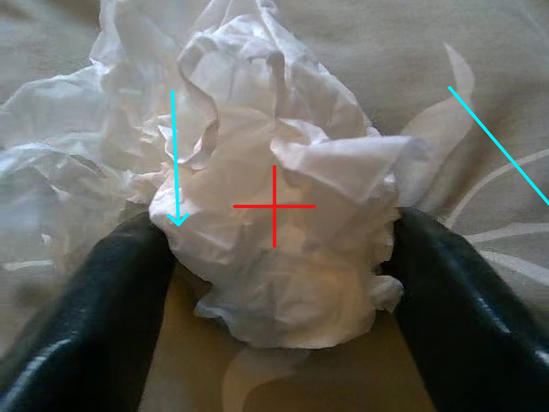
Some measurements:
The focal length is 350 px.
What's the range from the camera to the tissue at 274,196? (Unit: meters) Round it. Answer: 0.08 meters
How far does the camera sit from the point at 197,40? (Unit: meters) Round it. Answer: 0.08 meters
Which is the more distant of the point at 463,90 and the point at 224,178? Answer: the point at 463,90
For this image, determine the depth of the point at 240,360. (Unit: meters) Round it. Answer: 0.10 meters
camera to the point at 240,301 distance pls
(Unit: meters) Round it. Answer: 0.09 meters
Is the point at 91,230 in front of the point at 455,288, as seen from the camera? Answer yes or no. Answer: no
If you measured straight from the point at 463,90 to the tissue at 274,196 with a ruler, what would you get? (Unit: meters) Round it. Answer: 0.07 meters
